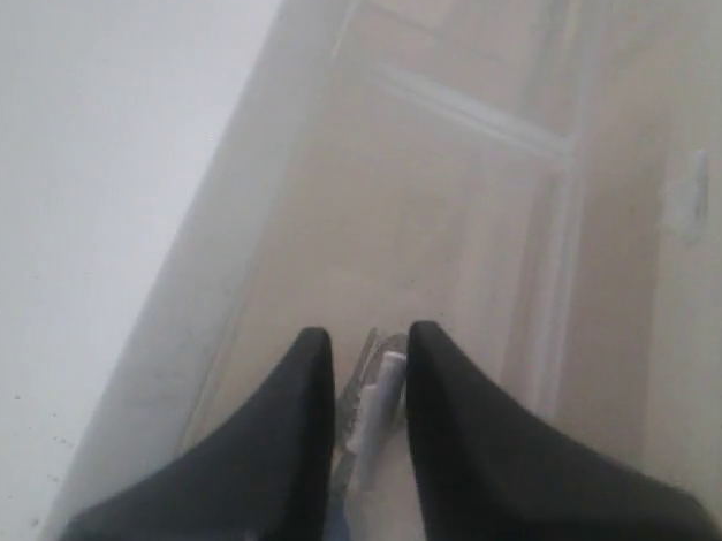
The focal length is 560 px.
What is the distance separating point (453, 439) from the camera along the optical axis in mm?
73

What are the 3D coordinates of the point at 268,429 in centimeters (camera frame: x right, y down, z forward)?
(-1.2, 2.1, 7.7)

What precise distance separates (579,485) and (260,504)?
33 millimetres

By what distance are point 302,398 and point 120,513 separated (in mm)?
33

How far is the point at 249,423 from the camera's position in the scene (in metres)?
0.079

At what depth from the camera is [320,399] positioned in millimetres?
96

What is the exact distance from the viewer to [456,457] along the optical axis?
0.223ft

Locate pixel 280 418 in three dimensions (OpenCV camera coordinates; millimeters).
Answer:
(-11, 20, 80)

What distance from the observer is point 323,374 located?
10.0 cm

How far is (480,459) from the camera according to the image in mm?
68

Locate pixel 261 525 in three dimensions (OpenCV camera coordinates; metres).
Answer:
(-0.009, 0.023, 0.052)

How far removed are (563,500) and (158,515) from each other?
0.127 ft

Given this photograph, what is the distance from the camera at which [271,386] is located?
0.091 meters

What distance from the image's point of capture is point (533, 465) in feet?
0.214

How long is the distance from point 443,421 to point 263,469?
0.084 feet

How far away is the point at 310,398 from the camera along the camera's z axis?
8.7 cm
